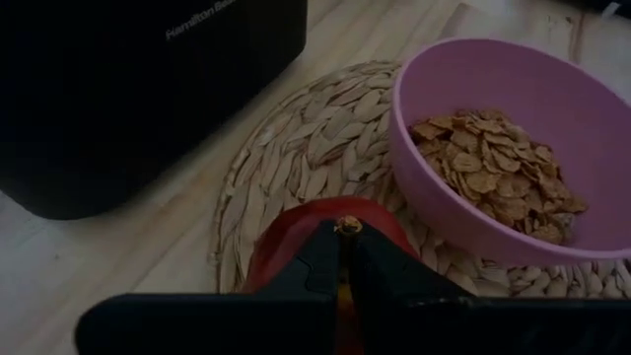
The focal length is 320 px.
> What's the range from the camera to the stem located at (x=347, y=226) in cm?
9.8 centimetres.
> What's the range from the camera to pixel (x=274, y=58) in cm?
25.8 centimetres.
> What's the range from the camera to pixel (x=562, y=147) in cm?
21.4 centimetres.
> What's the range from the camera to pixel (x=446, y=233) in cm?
16.3 centimetres.
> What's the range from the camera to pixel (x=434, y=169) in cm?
17.9 centimetres.
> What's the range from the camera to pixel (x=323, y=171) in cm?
23.0 centimetres.
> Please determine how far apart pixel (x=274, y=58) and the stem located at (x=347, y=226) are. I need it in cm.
20.0 centimetres.
